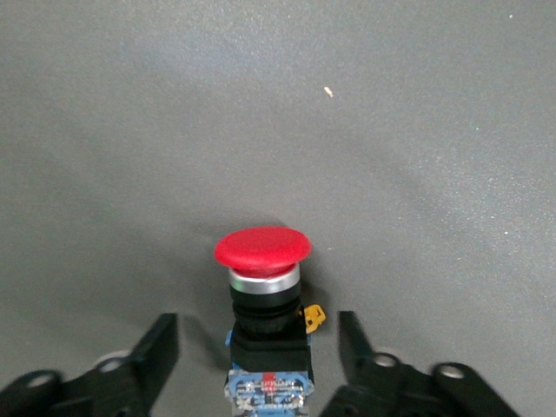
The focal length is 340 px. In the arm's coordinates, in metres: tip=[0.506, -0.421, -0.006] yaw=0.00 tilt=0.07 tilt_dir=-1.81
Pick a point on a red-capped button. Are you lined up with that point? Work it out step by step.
Red-capped button: at (262, 261)
Spot straight below the gripper: (259, 339)
Offset right in the image ≈ 0.005 m
Offset up in the image ≈ 0.049 m
Image right, in the arm's axes = (cos(yaw), sin(yaw)) = (cos(0.00), sin(0.00)) = (1.000, 0.000)
Image up, in the arm's axes = (-sin(yaw), cos(yaw)) = (0.000, 1.000)
Move = offset right × image right + offset up × image up = 0.005 × (1.000, 0.000) + 0.049 × (0.000, 1.000) = (0.005, 0.049) m
Goal = tip + move = (0.506, -0.421) + (0.005, 0.049) = (0.511, -0.372) m
Distance to move = √(0.005² + 0.049²) = 0.049 m
Lined up (within 0.02 m)? 0.049 ≥ 0.02, so no
